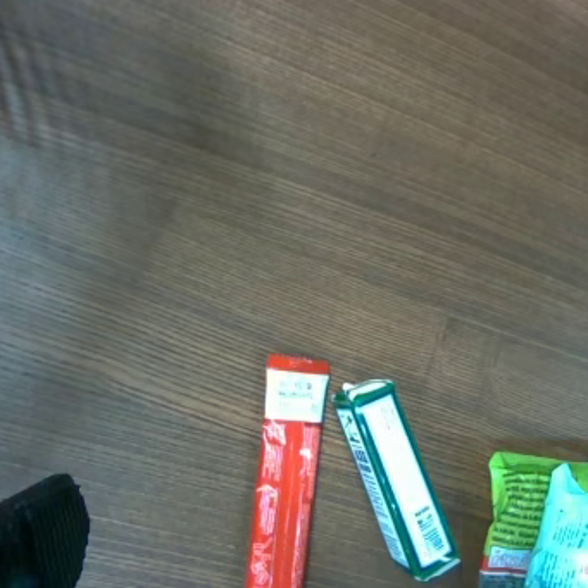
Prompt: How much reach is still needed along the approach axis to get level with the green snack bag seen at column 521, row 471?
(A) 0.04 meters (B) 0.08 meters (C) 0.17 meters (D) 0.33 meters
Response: C

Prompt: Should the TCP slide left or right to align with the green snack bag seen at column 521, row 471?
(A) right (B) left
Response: A

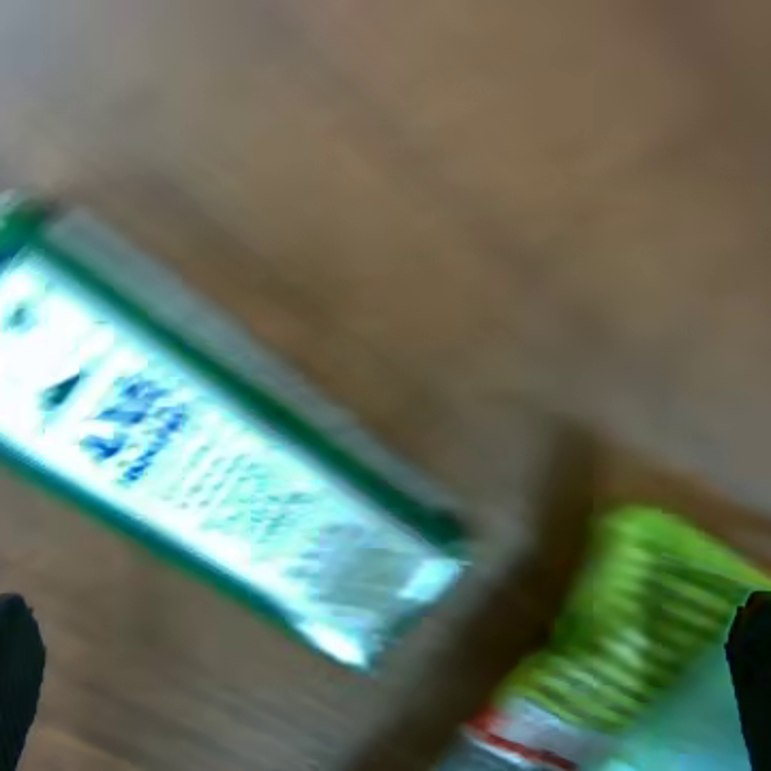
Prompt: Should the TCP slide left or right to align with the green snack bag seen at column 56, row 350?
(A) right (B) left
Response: B

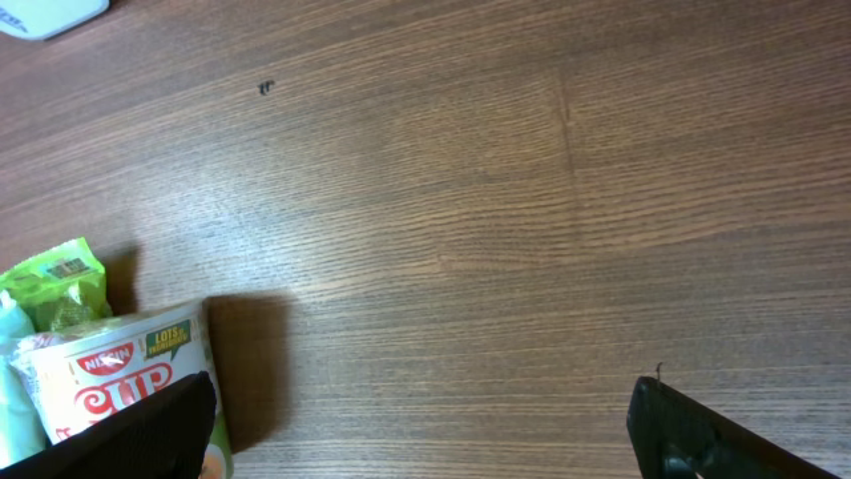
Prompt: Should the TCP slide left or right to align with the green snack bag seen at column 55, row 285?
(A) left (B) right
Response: A

